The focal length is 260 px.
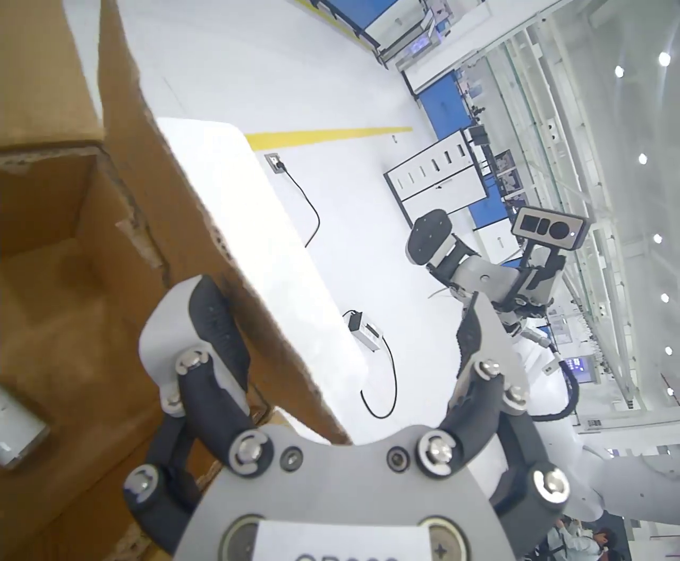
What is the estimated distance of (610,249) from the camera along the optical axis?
4.785 meters

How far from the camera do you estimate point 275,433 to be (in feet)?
0.207

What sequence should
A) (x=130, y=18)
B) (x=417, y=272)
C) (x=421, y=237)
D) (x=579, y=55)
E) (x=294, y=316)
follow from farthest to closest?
(x=579, y=55), (x=417, y=272), (x=130, y=18), (x=294, y=316), (x=421, y=237)

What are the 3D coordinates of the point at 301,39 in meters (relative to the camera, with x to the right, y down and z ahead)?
(-0.385, -2.120, 2.111)

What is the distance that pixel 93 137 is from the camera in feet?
0.510

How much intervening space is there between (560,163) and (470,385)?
7.059 m

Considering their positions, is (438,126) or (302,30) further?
(438,126)

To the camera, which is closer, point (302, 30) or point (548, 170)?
point (302, 30)

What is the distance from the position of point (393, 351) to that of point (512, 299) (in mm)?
1718

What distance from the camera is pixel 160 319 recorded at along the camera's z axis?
83 millimetres

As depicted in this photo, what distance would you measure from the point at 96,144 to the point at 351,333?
4.679 ft

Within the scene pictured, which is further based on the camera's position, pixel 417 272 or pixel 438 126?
pixel 438 126

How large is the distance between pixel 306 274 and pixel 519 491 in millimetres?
492

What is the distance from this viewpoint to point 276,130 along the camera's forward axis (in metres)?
1.558

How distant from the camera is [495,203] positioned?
4628 millimetres

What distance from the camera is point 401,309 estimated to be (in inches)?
85.82

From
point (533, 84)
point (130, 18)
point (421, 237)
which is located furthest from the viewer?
point (533, 84)

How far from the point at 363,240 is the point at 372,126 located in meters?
1.731

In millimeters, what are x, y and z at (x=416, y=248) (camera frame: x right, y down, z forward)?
(74, -33, 261)

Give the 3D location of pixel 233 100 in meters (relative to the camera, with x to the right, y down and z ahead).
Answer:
(-0.606, -0.979, 1.328)

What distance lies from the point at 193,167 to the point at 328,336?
1.264 feet

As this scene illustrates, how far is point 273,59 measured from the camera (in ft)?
5.639

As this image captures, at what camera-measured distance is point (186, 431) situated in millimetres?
76
